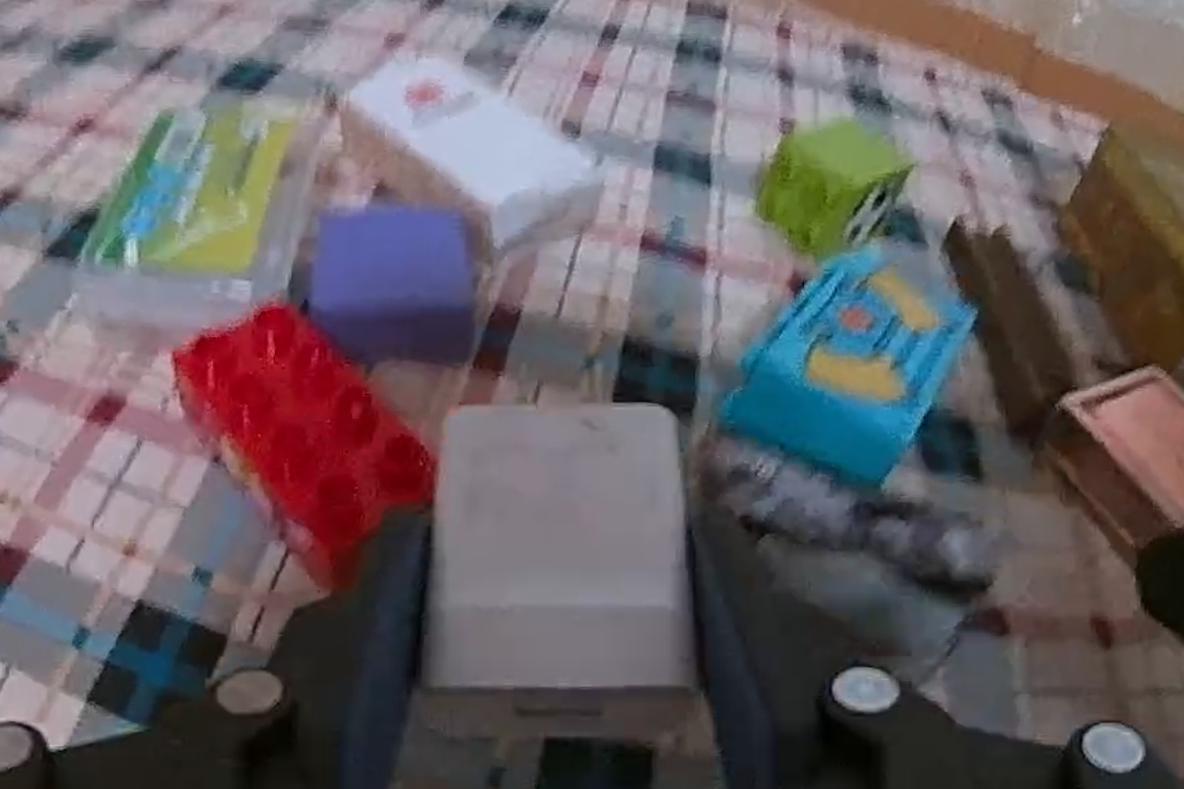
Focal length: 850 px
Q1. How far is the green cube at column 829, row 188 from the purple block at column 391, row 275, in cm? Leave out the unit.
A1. 13.8

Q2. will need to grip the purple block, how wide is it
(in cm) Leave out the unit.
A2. 3.9

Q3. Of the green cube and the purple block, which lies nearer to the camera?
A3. purple block

